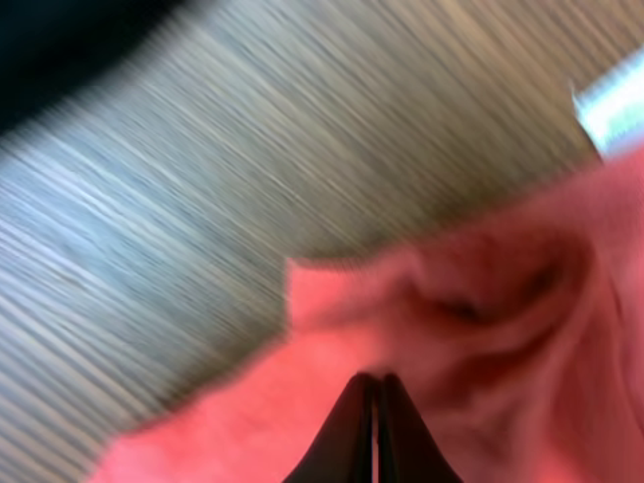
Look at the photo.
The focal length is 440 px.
Input: What side-to-side motion aligns the claw with the red T-shirt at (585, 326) (centimetres)? Reply in plain English.
Output: The left/right displacement of the red T-shirt relative to the tool tip is 5.5 centimetres to the right.
Input: How far does the TCP still need to travel forward to reach the level of the red T-shirt (centimetres)? Reply in plain English.
Output: In the gripper's forward direction, the gap from the tips to the red T-shirt measures 2.2 centimetres.
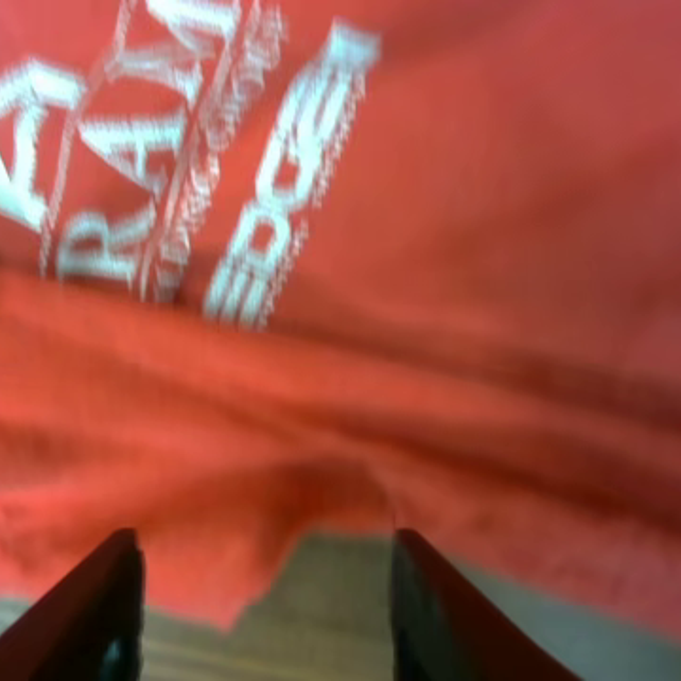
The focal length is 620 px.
Input: What side-to-side motion aligns the claw with the red T-shirt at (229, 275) (centimetres)? Reply in plain English.
Output: The left/right displacement of the red T-shirt relative to the tool tip is 1.0 centimetres to the left.
Input: How far does the TCP still need to travel forward to reach the level of the red T-shirt (centimetres)? Reply in plain English.
Output: In the gripper's forward direction, the gap from the tips to the red T-shirt measures 8.6 centimetres.
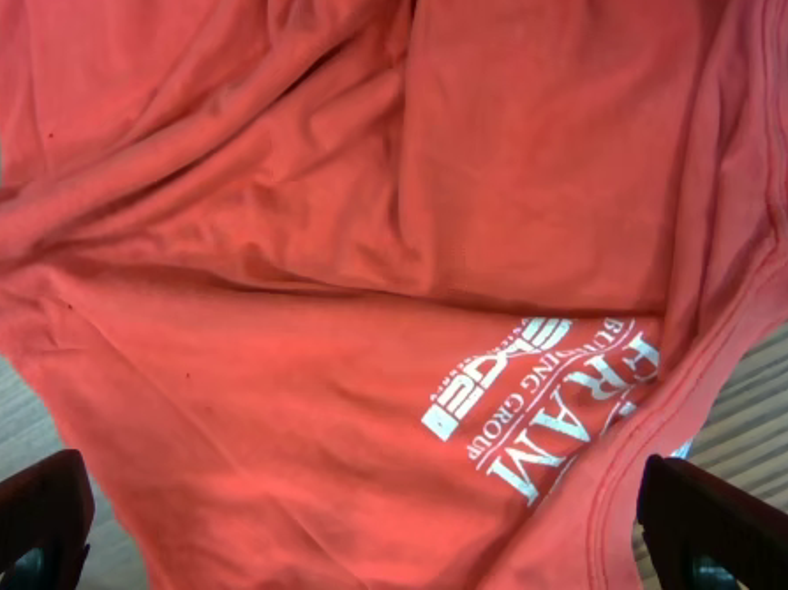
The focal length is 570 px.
Input: What side-to-side motion aligns the claw with the red T-shirt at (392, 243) (centimetres)? Reply in plain English.
Output: The left/right displacement of the red T-shirt relative to the tool tip is 0.6 centimetres to the right.
Input: How far does the TCP still need to travel forward to reach the level of the red T-shirt (centimetres)? Reply in plain English.
Output: In the gripper's forward direction, the gap from the tips to the red T-shirt measures 17.7 centimetres.
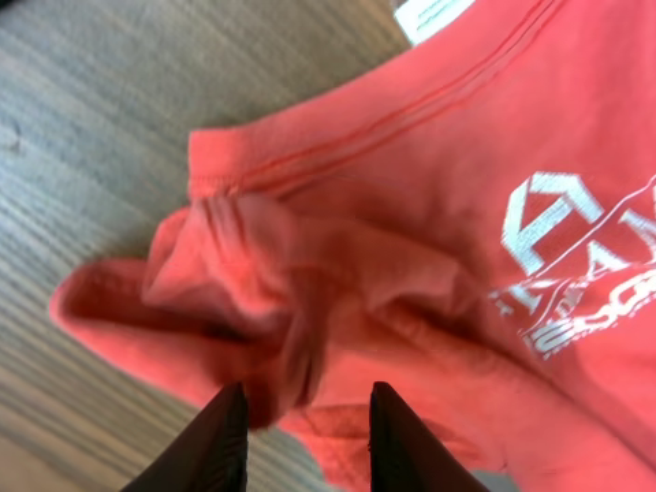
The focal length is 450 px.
Input: What side-to-side motion aligns the claw with the red T-shirt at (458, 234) (centimetres)? Reply in plain English.
Output: The left/right displacement of the red T-shirt relative to the tool tip is 5.8 centimetres to the right.
Input: How far does the TCP still need to travel forward to reach the level of the red T-shirt (centimetres)? Reply in plain English.
Output: In the gripper's forward direction, the gap from the tips to the red T-shirt measures 8.7 centimetres.
